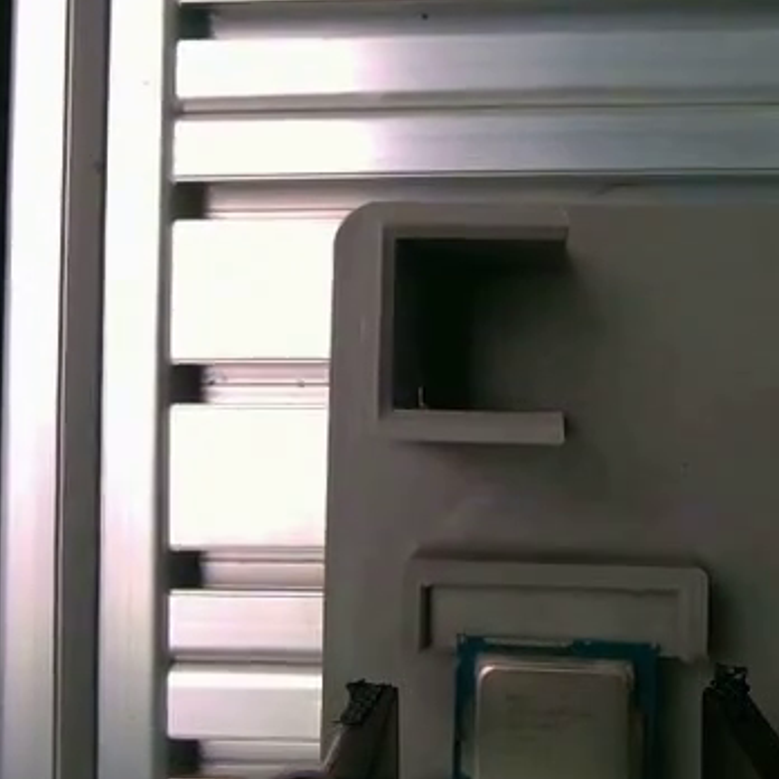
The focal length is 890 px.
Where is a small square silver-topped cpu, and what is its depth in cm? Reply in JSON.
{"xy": [554, 733], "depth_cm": 16.4}
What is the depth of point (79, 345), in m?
0.191
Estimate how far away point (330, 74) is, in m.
0.192
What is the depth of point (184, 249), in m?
0.192
